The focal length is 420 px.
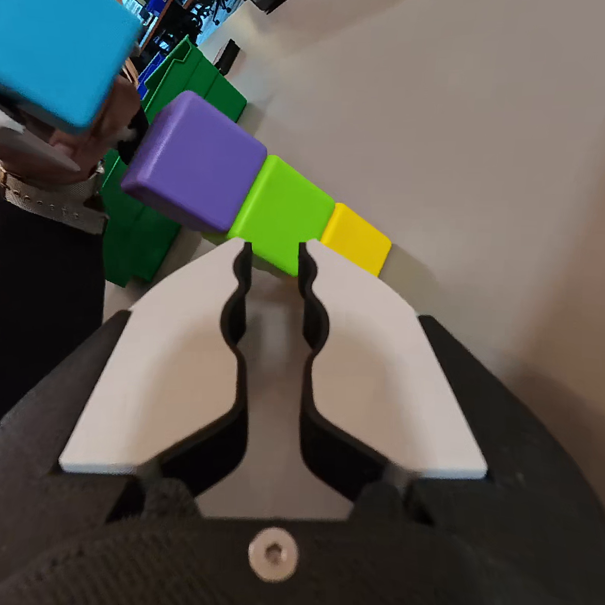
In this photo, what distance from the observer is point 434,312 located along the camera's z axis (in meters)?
0.185

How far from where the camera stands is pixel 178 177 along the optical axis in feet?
0.505

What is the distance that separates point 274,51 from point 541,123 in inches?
17.91

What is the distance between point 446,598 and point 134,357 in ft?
0.206

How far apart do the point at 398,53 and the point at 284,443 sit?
275mm

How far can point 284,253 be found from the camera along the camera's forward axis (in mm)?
184

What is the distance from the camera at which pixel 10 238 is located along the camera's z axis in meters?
0.282

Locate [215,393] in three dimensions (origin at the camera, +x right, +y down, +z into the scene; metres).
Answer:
(-0.016, 0.016, 0.077)

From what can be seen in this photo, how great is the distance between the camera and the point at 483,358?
16.1 centimetres

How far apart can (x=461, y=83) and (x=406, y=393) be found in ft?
0.712

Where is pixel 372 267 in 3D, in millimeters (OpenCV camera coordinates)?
(35, -19, 213)

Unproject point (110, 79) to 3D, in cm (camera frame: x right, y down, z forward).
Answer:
(-6.3, -7.4, 12.6)

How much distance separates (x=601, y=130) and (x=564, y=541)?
0.161 m

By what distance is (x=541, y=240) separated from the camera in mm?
163

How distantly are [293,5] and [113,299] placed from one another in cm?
49.4

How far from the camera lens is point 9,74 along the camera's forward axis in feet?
0.365

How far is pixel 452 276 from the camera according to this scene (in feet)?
0.607

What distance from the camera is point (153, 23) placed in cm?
365.8
